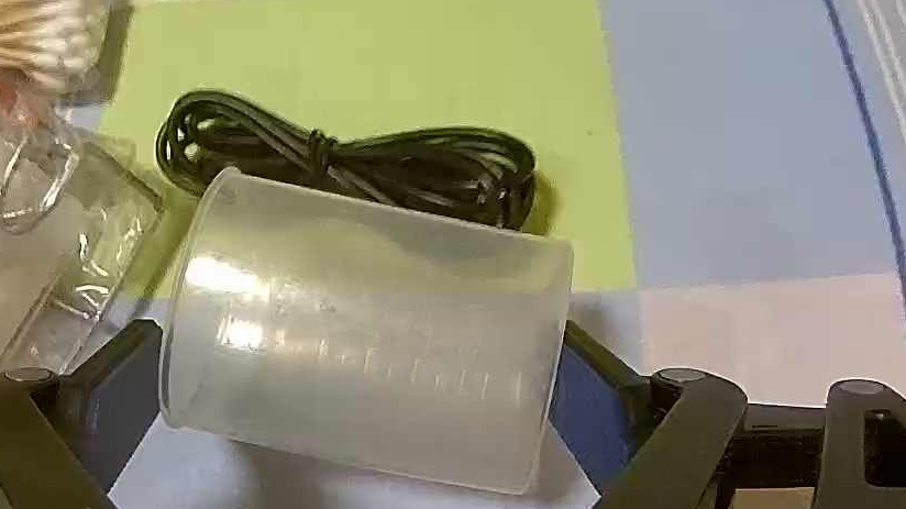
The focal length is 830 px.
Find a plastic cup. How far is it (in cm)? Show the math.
Location: (333, 329)
Edges: (174, 292), (553, 374)
Span in the image = sqrt((553 - 174)^2 + (374 - 292)^2) = 388 px
Physical span ≈ 6.2 cm
Depth = focal length * physical span / span in the image = 830 * 6.2 / 388 = 13.3 cm
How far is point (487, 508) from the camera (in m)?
0.168
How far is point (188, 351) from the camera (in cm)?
12.9
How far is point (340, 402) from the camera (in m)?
0.126
